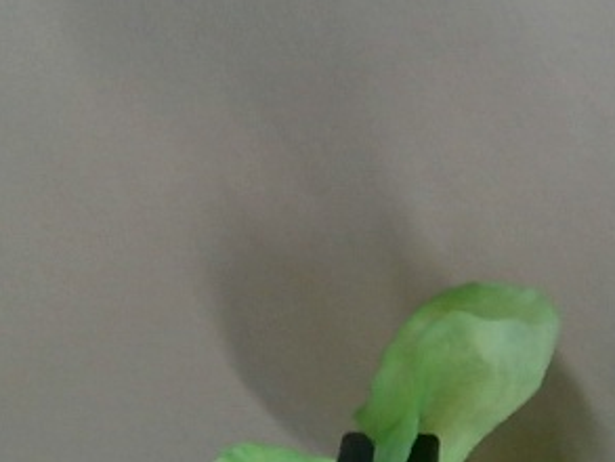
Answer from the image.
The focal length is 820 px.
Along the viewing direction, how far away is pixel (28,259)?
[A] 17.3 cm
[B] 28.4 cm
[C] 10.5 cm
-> B
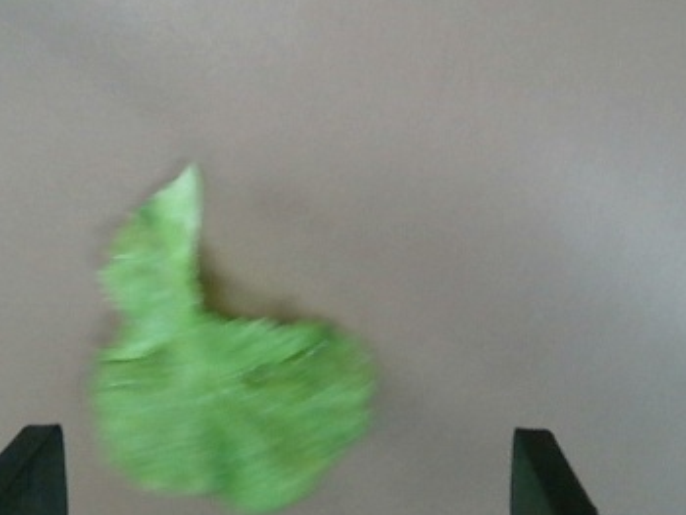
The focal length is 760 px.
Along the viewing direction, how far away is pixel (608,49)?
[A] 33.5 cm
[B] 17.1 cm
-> A
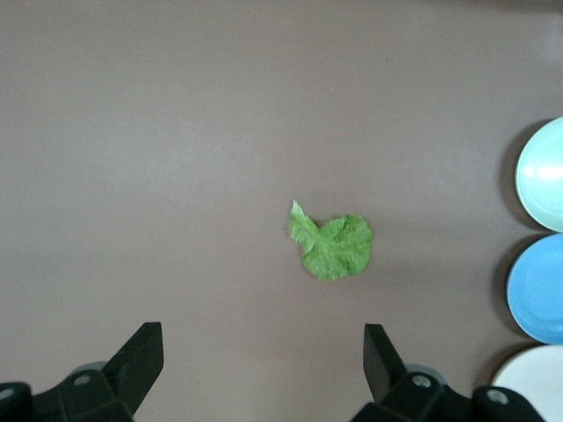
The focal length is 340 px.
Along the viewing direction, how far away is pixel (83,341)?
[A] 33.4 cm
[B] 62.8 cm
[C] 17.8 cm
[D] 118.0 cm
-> B
